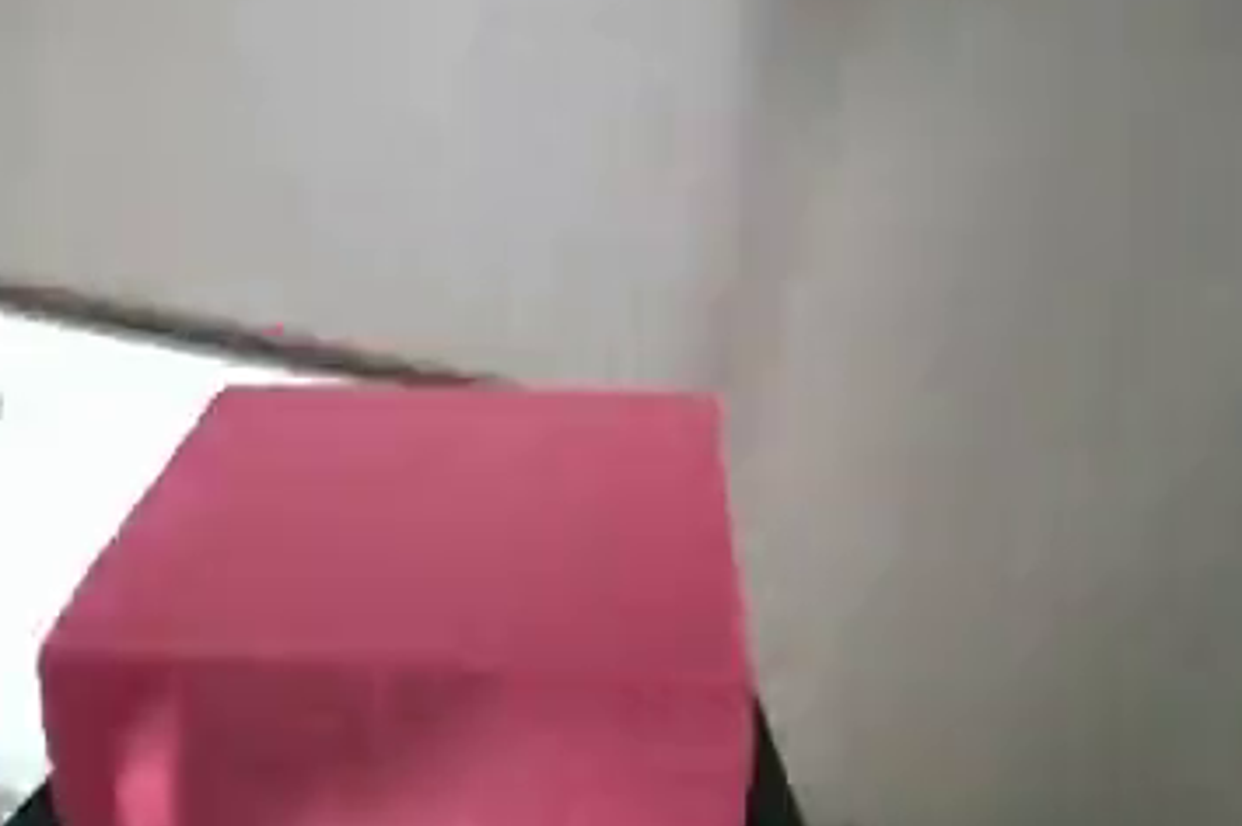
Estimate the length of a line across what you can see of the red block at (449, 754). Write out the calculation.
Actual span ~ 5.8 cm
Edges: (54, 754), (750, 754)
Span in pixels = 750 - 54 = 696 px
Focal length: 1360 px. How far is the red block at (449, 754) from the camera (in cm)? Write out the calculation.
Depth = focal length * actual span / span in pixels = 1360 * 5.8 / 696 = 11.3 cm
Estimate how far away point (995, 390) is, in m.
0.360
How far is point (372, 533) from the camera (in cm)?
13.0
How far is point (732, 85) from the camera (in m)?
0.335
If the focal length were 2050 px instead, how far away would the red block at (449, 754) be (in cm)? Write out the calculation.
Depth = focal length * actual span / span in pixels = 2050 * 5.8 / 696 = 17.1 cm
